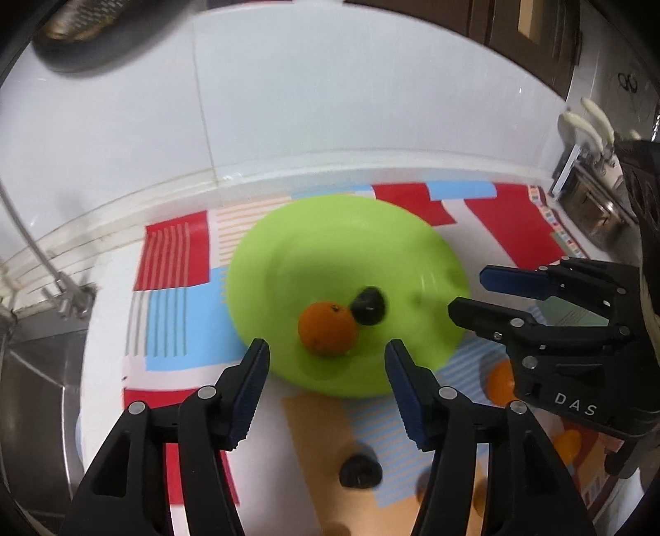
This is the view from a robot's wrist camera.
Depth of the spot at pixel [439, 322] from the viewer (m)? around 0.195 m
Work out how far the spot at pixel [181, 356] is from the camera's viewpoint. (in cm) around 17.8 cm
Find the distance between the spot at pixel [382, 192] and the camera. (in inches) around 11.9 in
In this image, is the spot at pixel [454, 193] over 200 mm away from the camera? yes
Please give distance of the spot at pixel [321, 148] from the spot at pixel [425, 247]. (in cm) around 16.3 cm
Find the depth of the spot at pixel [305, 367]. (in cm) around 16.6 cm
